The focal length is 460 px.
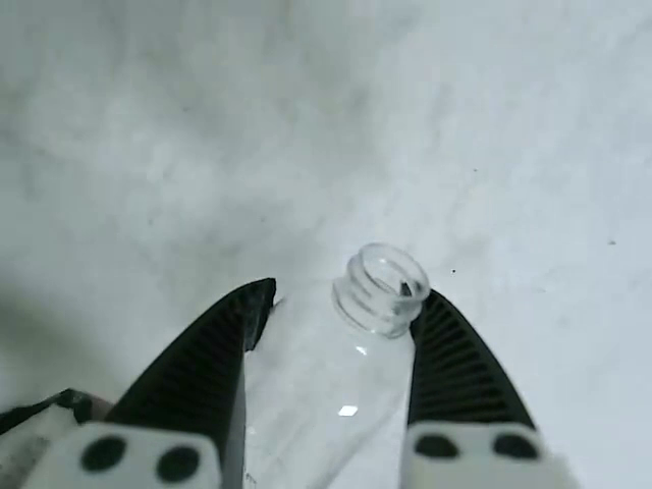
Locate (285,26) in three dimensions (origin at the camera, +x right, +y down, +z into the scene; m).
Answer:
(-0.015, -0.063, 0.134)

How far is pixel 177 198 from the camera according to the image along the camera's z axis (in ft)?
0.519

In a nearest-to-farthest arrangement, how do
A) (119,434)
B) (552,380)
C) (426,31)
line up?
(119,434) → (426,31) → (552,380)

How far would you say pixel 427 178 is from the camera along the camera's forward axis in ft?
0.493

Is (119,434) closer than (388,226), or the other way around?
(119,434)

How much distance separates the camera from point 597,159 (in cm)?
14.5

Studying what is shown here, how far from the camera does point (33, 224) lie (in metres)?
0.164

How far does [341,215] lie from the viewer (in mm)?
158

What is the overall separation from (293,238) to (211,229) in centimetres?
2.9

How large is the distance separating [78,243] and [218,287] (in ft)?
0.170

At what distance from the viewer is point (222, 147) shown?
0.490 feet

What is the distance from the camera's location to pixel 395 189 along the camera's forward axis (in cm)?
15.3

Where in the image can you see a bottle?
(378, 288)

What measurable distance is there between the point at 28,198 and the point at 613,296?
0.210 metres

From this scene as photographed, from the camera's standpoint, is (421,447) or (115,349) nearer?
(421,447)

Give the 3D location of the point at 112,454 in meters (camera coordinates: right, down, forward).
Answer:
(-0.035, 0.033, 0.072)

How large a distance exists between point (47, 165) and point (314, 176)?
0.295 ft

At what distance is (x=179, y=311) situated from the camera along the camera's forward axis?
17.8 cm
